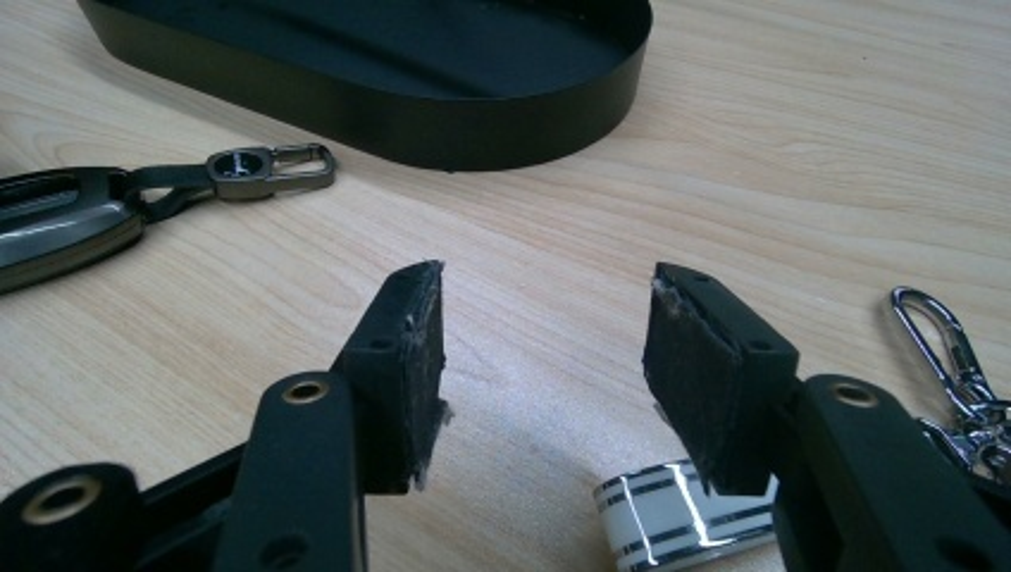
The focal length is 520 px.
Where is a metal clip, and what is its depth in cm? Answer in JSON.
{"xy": [258, 172], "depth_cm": 18.1}
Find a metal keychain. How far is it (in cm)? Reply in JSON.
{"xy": [974, 442], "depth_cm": 12.3}
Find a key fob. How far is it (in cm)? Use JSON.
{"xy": [72, 220], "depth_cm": 15.7}
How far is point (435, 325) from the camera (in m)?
0.094
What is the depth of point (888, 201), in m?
0.189
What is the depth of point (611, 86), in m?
0.193
